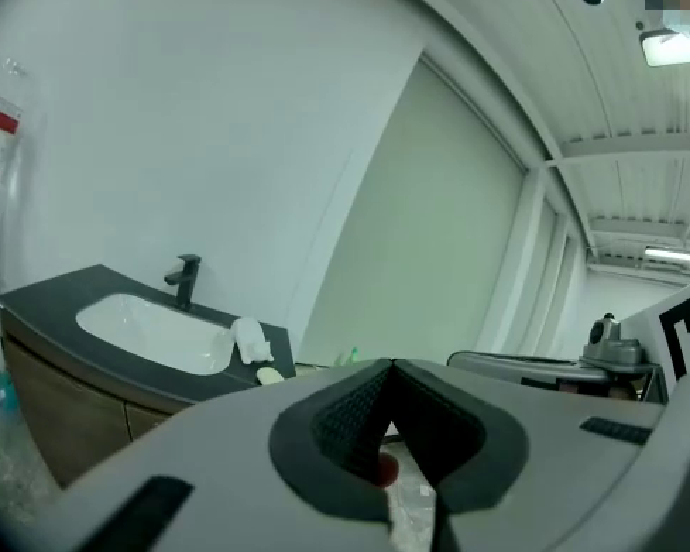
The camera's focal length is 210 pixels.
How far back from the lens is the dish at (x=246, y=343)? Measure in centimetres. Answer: 57.0
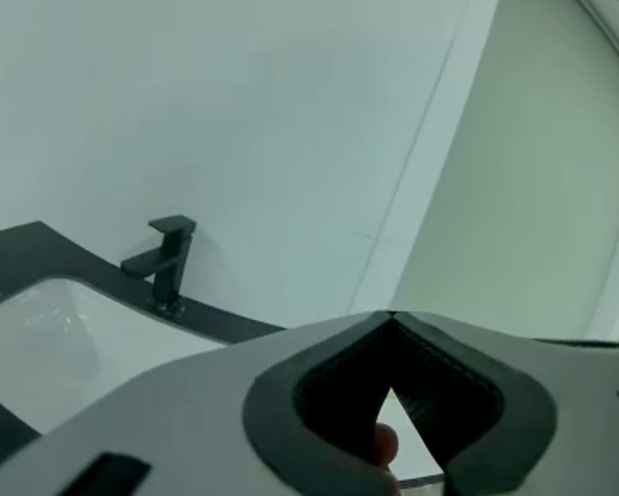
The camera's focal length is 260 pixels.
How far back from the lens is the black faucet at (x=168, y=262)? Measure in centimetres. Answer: 45.8
